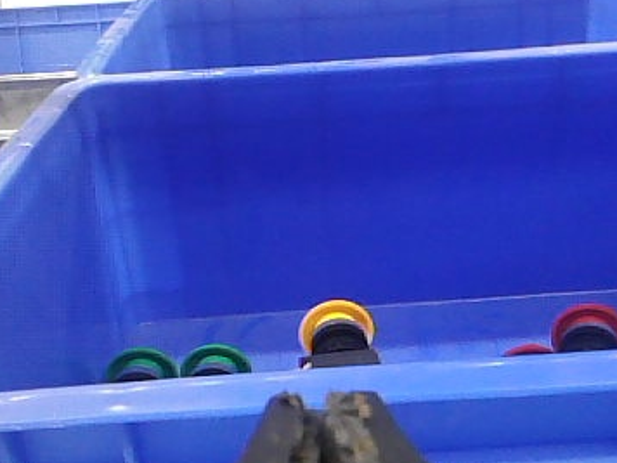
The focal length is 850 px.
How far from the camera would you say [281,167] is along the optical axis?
50.8 cm

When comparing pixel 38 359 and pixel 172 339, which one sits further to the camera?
pixel 172 339

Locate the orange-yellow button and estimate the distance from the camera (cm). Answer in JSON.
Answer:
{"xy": [335, 330], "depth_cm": 42.2}

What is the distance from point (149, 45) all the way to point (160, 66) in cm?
3.7

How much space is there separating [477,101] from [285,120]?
0.368 ft

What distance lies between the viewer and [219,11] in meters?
0.79

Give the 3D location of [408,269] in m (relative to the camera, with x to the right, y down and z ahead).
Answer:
(0.064, 0.024, 0.540)

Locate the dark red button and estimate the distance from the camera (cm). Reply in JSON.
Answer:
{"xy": [593, 326], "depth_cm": 41.8}

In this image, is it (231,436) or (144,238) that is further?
(144,238)

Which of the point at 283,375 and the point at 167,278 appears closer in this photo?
the point at 283,375

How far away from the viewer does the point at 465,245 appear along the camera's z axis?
0.53 metres

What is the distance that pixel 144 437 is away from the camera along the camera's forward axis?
0.21 metres

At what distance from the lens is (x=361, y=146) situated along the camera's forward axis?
505mm

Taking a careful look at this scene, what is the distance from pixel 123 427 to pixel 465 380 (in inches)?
3.26

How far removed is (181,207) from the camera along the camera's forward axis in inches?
20.35

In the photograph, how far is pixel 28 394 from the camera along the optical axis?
0.21 metres

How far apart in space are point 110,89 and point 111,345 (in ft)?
0.48

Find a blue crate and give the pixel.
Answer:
[285,380]

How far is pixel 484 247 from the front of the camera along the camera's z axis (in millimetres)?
535

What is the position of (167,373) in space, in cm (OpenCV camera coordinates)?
(-7.6, 7.6, 45.5)
